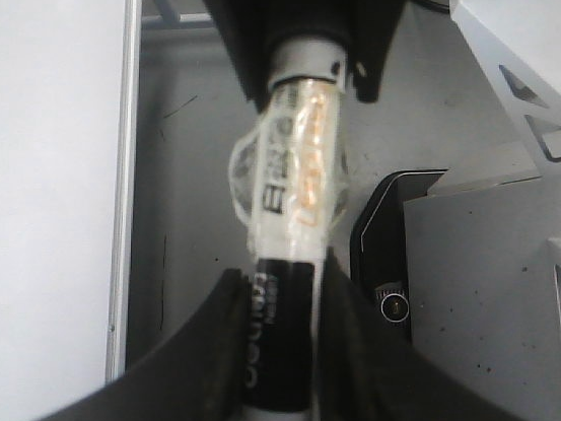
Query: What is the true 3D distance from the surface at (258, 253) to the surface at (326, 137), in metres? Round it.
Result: It comes to 0.03 m.
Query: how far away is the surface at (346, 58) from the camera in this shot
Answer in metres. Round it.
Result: About 0.11 m.
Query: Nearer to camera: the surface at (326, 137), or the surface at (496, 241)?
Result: That's the surface at (326, 137).
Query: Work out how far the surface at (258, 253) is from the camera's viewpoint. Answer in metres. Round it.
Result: Somewhere near 0.10 m.
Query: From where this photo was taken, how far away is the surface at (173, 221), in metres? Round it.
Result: I'd estimate 1.11 m.
